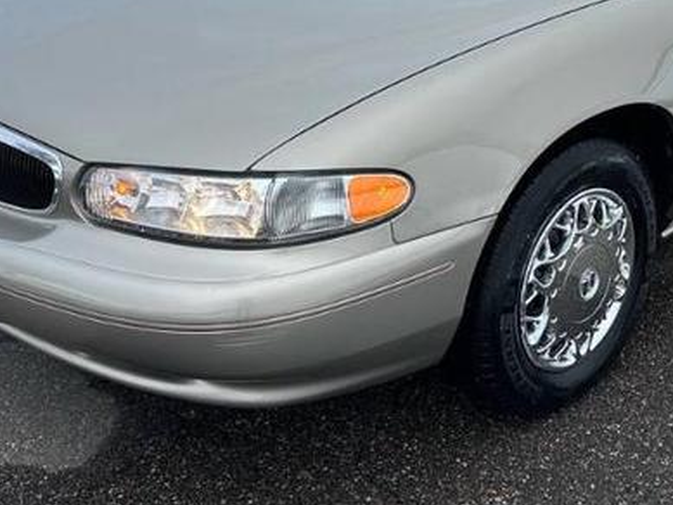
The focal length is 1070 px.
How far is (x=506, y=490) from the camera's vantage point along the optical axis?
2.45m

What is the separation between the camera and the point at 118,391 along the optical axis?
9.52 feet

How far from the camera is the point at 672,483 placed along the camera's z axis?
2.42 meters

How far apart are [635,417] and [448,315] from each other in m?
0.71

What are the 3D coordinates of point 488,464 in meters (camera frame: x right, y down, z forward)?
(0.36, 0.49, 2.54)

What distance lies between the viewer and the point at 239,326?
6.69 ft

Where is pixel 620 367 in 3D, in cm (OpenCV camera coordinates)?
(77, 31, 288)

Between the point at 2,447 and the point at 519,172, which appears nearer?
the point at 519,172

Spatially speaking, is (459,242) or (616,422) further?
(616,422)

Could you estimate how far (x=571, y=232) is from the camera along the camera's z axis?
99.5 inches

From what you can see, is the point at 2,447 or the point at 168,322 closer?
the point at 168,322

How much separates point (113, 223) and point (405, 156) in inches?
23.2

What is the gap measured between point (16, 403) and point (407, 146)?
1.34 metres

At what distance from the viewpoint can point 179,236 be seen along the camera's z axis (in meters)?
2.10

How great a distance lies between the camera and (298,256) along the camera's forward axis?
206cm

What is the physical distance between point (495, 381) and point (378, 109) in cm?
74

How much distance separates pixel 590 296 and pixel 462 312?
468 millimetres

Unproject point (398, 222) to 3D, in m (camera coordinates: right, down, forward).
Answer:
(0.13, -0.06, 2.11)

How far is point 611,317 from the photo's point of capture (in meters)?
2.74

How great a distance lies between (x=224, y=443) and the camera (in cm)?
267

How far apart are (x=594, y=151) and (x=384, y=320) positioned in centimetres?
70
